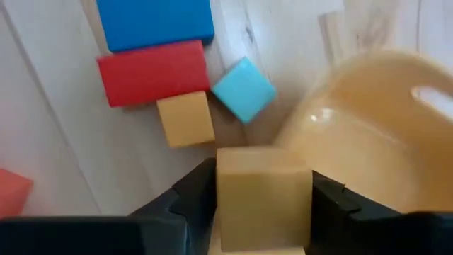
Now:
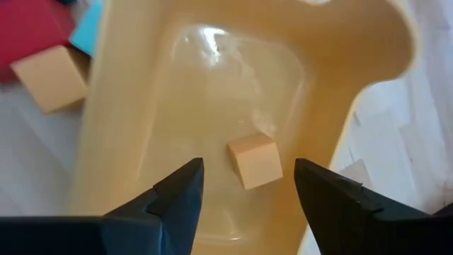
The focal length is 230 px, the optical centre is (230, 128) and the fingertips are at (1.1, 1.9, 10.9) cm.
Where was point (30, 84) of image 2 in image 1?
[166, 119]
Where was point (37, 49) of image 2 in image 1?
[183, 90]
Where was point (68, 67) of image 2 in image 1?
[204, 112]
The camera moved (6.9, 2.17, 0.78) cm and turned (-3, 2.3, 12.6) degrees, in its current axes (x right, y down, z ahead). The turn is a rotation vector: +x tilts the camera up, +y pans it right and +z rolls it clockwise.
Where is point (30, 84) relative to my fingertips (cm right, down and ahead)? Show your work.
Same point in image 1: (166, 119)
Lens distortion: small
With the camera's turn undone = (166, 119) rotated by (3, -2.3, -12.6) degrees = (154, 122)
Disparity in x = 154 - 30 = 124 px
Pixels from centre = 154 - 230 = -76 px
Depth = (focal length · move right - pixels from centre · move ahead) / disparity = (230 · 6.9 - (-76) · 0.78) / 124 = (1587 - (-59.28)) / 124 = 1646.28 / 124 = 13.3 cm
Right of the camera = (x - centre x) · depth / focal length = (30 - 230) · 13.3 / 230 = -11.6 cm
Down from the camera = (y - centre y) · depth / focal length = (84 - 128) · 13.3 / 230 = -2.5 cm
Offset = (right, down, depth) - fingertips = (-11.6, -2.5, 13.3) - (1.1, 1.9, 10.9) = (-12.7, -4.4, 2.4) cm
Would closing now pinch that exact spot? no
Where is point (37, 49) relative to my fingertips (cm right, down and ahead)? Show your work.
Same point in image 1: (183, 90)
Lens distortion: small
With the camera's turn undone = (183, 90) rotated by (3, -2.3, -12.6) degrees = (164, 90)
Disparity in x = 164 - 37 = 127 px
Pixels from centre = 164 - 230 = -66 px
Depth = (focal length · move right - pixels from centre · move ahead) / disparity = (230 · 6.9 - (-66) · 0.78) / 127 = (1587 - (-51.48)) / 127 = 1638.48 / 127 = 12.9 cm
Right of the camera ≈ -11.0 cm
Down from the camera ≈ -4.5 cm
Offset = (right, down, depth) - fingertips = (-11.0, -4.5, 12.9) - (1.1, 1.9, 10.9) = (-12.1, -6.4, 2.0) cm
Would closing now pinch that exact spot? no
